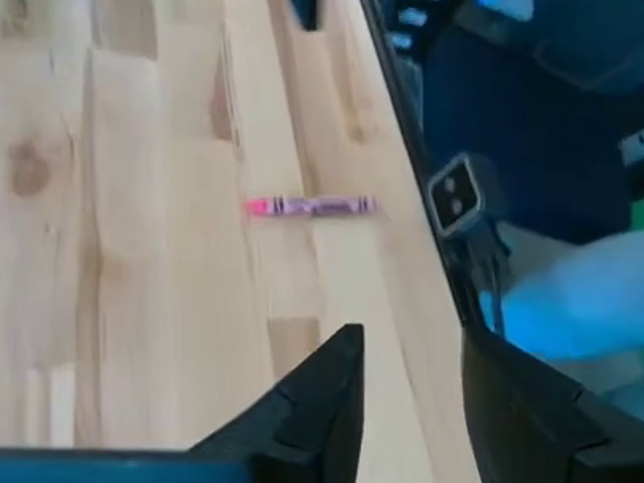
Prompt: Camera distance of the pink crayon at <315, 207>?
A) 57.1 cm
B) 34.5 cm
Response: B) 34.5 cm

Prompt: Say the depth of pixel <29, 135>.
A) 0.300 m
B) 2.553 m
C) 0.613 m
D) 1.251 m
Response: A) 0.300 m

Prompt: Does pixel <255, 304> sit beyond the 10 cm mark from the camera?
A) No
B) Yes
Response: B) Yes

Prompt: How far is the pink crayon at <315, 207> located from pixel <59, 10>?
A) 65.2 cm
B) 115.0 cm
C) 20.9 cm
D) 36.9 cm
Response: C) 20.9 cm

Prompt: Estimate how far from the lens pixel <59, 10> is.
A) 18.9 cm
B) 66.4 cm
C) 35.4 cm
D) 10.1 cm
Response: C) 35.4 cm

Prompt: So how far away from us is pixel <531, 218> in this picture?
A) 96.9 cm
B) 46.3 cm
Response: A) 96.9 cm

